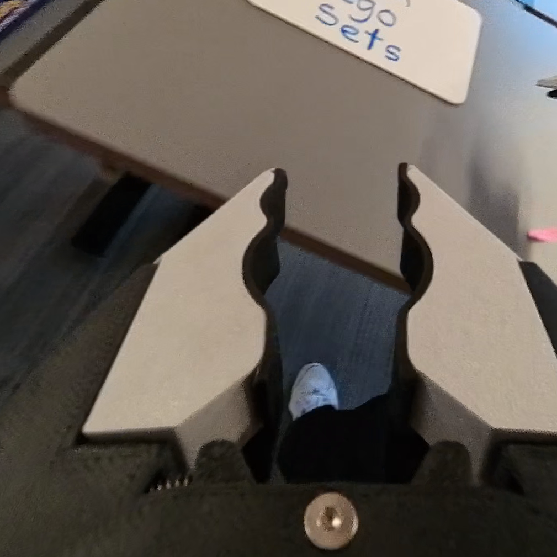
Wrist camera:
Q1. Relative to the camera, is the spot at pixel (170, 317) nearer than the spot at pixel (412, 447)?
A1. Yes

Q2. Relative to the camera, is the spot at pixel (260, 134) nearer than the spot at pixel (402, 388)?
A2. No

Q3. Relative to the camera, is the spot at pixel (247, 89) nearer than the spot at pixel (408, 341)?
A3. No

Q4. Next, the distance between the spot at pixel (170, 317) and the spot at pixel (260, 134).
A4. About 41 cm, straight-line.

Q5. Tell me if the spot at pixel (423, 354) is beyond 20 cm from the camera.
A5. No

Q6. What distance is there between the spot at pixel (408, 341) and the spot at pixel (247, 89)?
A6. It's about 46 cm.

